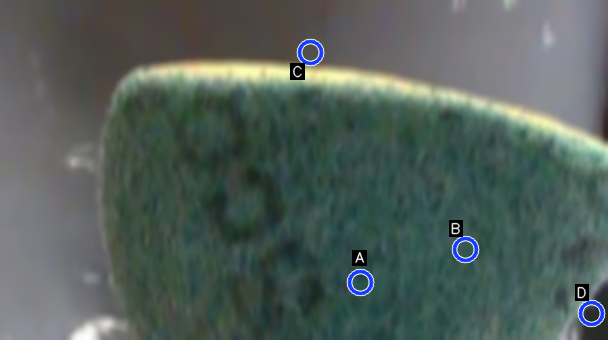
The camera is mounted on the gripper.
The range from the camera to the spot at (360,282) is 7.8 cm.
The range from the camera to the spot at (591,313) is 17.4 cm.
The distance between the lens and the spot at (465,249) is 7.7 cm.
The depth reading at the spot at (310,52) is 16.8 cm.
